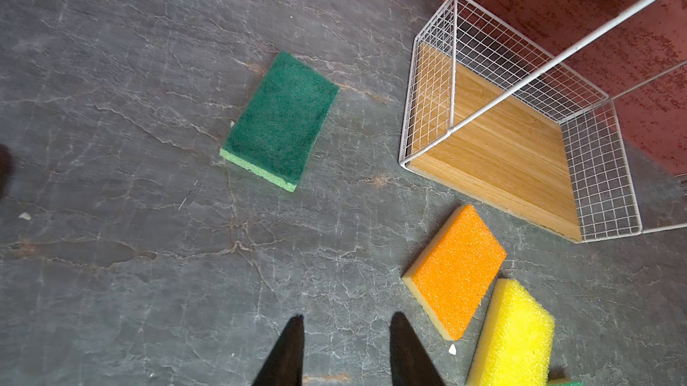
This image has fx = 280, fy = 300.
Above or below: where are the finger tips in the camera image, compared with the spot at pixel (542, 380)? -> Above.
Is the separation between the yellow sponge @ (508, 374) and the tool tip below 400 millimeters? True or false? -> True.
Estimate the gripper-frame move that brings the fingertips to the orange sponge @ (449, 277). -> Right 102 millimeters, then down 125 millimeters, then forward 140 millimeters.
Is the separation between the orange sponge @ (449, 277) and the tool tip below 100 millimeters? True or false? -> False.
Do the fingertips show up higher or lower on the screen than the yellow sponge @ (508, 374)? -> Higher.
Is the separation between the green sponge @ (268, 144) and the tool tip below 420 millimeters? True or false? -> True.
